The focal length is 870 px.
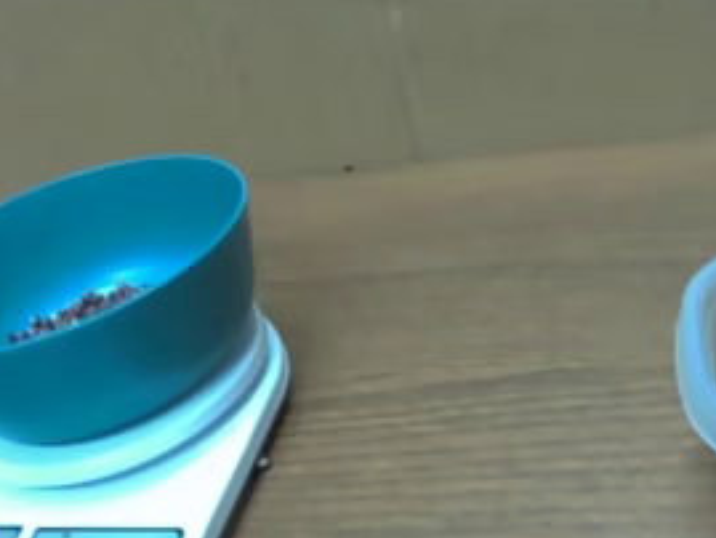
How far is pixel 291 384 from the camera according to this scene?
0.443m

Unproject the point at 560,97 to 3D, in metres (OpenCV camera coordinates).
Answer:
(0.142, -0.120, 0.592)

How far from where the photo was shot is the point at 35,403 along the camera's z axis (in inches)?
13.53

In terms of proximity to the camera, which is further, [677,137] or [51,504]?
[677,137]

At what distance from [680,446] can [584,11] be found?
1.059ft

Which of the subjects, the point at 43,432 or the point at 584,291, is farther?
the point at 584,291

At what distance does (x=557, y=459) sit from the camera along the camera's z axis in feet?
1.155

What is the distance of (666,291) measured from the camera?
43.3 cm

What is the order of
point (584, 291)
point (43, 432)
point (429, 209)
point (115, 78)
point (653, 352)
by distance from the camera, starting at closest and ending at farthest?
point (43, 432)
point (653, 352)
point (584, 291)
point (429, 209)
point (115, 78)

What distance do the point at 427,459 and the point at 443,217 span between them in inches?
8.85

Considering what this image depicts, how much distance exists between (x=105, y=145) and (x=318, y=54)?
0.212 metres

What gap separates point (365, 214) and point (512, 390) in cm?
22.7

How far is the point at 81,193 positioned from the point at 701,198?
35.4 centimetres

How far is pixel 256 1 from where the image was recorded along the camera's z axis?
2.033 ft

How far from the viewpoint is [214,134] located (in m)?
0.691

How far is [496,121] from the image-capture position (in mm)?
615

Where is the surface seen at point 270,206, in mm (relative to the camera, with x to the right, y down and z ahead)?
(-63, -47, 640)

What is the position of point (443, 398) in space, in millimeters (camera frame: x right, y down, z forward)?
(40, 60, 403)

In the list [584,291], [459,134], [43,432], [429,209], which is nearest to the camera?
[43,432]

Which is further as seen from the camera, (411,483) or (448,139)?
(448,139)

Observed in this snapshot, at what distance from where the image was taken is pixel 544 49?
577 mm

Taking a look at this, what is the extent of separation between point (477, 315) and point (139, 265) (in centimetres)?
18.4

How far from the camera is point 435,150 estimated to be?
0.641 metres
